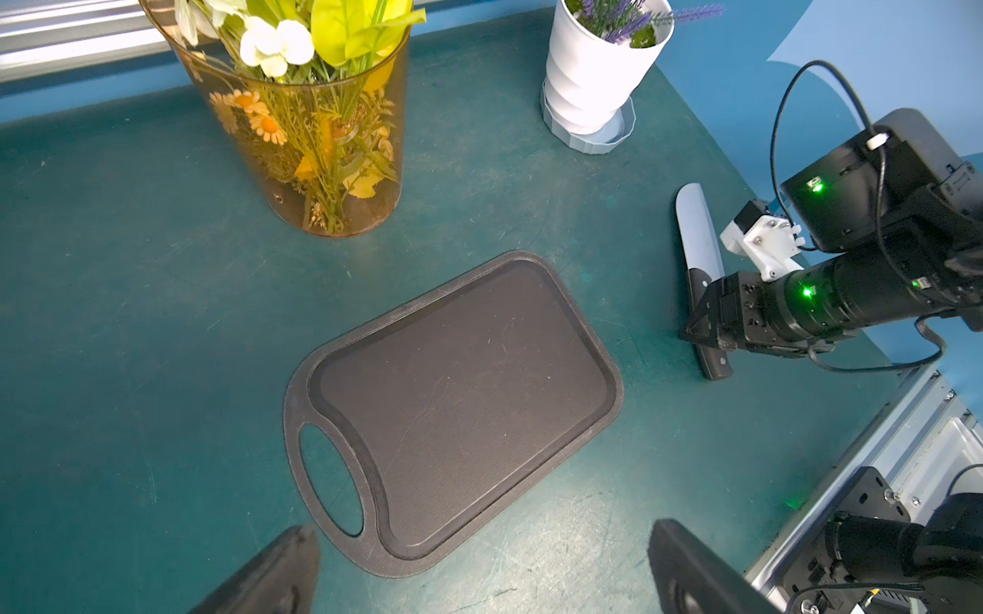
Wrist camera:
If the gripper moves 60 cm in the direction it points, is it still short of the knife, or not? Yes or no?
No.
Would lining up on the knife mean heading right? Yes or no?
Yes.
